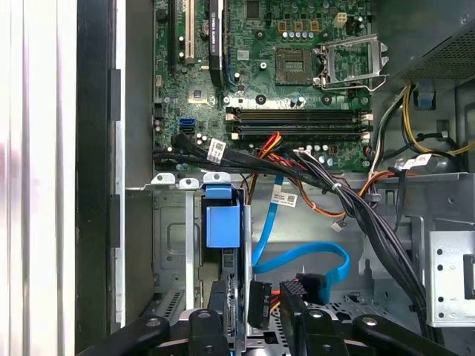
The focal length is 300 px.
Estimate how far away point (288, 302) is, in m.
0.129
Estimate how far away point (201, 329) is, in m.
0.100
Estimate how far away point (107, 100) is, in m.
0.173
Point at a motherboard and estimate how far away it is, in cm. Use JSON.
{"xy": [248, 70], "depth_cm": 33.5}
